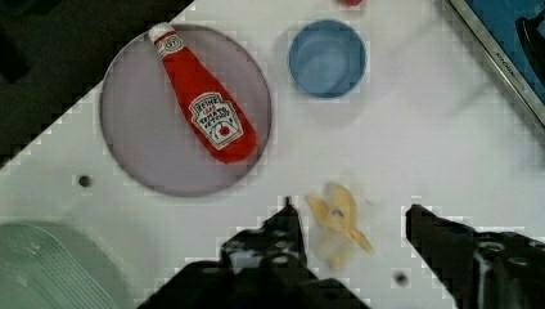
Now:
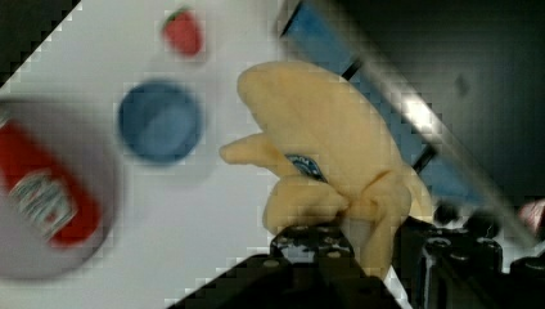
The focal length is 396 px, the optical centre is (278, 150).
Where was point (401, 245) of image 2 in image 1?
on the gripper
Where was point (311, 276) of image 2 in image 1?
on the gripper
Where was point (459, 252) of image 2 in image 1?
on the gripper
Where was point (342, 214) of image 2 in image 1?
moved
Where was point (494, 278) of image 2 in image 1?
on the gripper
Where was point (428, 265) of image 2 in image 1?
on the gripper
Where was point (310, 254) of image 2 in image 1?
on the gripper
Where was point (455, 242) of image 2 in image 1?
on the gripper
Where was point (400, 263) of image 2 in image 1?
on the gripper
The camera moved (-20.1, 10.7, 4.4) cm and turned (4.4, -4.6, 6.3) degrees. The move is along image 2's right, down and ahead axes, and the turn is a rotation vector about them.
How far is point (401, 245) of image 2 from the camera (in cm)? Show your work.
Match in image 1: it moves with the camera, so can't triangulate
Estimated depth ≈ 15.3 cm
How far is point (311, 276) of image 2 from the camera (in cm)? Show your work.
Match in image 1: it moves with the camera, so can't triangulate
Estimated depth ≈ 10.5 cm
